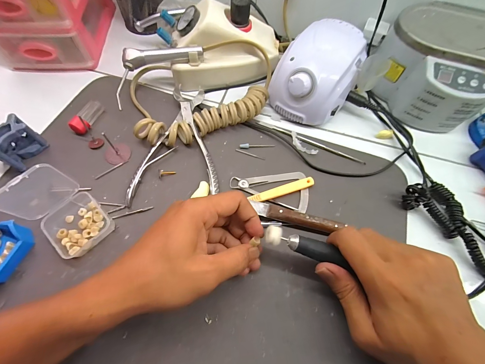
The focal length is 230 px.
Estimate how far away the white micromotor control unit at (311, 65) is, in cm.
33.6
